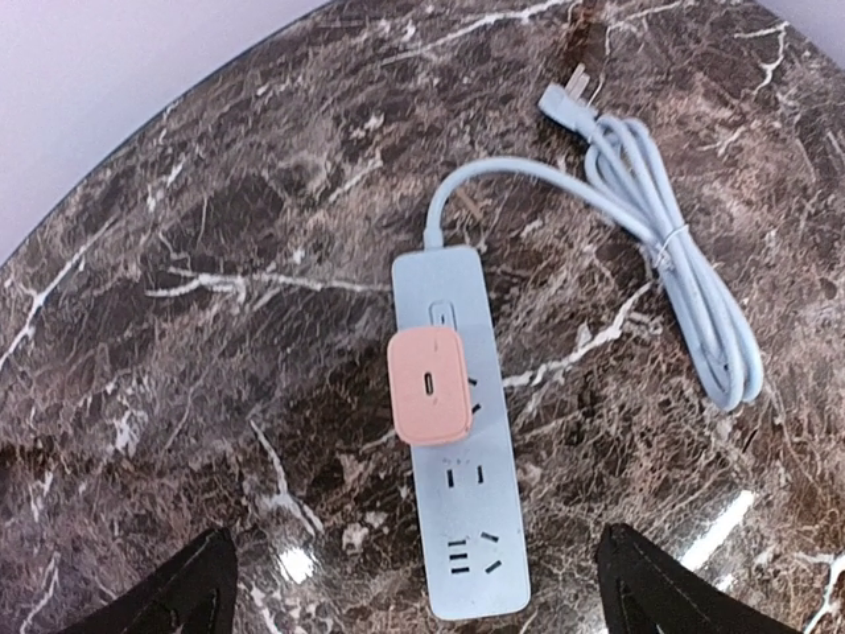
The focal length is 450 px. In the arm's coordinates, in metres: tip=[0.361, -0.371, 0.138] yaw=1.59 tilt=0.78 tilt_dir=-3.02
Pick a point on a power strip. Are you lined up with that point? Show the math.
Power strip: at (465, 478)
Spot straight below the gripper: (443, 522)
Gap right in the picture ~ 0.009 m
Gap up in the picture ~ 0.019 m
Picture right, in the arm's axes = (cos(yaw), sin(yaw)) = (cos(1.59), sin(1.59)) = (-0.019, 1.000)
Picture up, in the arm's axes = (-sin(yaw), cos(yaw)) = (-1.000, -0.019)
Move = gap right * picture right + gap up * picture up = 0.009 * (-0.019, 1.000) + 0.019 * (-1.000, -0.019) = (-0.019, 0.009) m
New position = tip + move = (0.361, -0.371) + (-0.019, 0.009) = (0.342, -0.362) m
Distance to move = sqrt((-0.019)**2 + 0.009**2) = 0.021 m
Lined up (within 0.02 m)? 0.021 >= 0.02, so no
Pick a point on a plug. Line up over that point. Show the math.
Plug: at (427, 362)
Spot straight below the gripper: (443, 522)
Gap right in the picture ~ -0.003 m
Gap up in the picture ~ 0.060 m
Picture right, in the arm's axes = (cos(yaw), sin(yaw)) = (cos(1.59), sin(1.59)) = (-0.019, 1.000)
Picture up, in the arm's axes = (-sin(yaw), cos(yaw)) = (-1.000, -0.019)
Move = gap right * picture right + gap up * picture up = -0.003 * (-0.019, 1.000) + 0.060 * (-1.000, -0.019) = (-0.060, -0.004) m
New position = tip + move = (0.361, -0.371) + (-0.060, -0.004) = (0.301, -0.375) m
Distance to move = sqrt((-0.060)**2 + (-0.004)**2) = 0.060 m
Lined up before moving (within 0.02 m)? 0.060 >= 0.02, so no
